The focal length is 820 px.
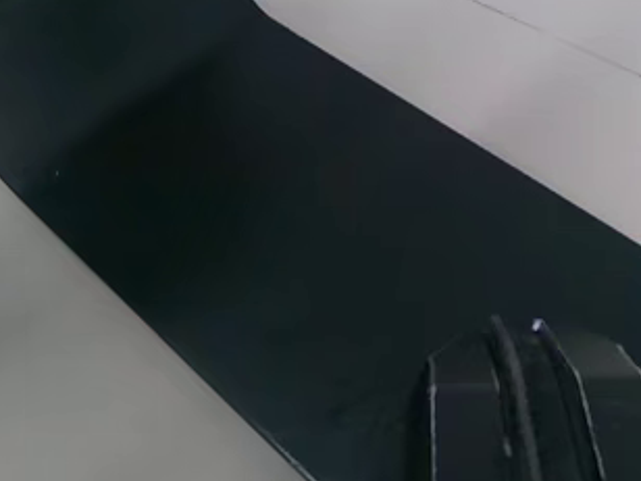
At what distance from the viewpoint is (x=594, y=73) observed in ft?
0.53

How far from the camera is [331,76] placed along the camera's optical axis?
0.15 m

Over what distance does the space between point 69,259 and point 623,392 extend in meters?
0.11

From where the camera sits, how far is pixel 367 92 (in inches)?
5.84

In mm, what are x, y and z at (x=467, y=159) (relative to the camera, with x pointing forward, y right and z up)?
(136, 25, 14)

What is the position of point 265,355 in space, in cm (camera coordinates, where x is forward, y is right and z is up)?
(12.3, -0.8, -1.7)

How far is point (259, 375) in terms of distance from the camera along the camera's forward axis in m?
0.12

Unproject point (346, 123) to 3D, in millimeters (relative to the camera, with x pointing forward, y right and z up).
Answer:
(144, 5, 20)

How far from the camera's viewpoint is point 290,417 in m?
0.12

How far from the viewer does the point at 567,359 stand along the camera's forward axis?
0.07 meters

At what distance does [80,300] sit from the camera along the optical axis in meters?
0.14

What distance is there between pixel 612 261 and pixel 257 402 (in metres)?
0.06

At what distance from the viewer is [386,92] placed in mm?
148

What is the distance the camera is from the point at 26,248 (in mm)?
154
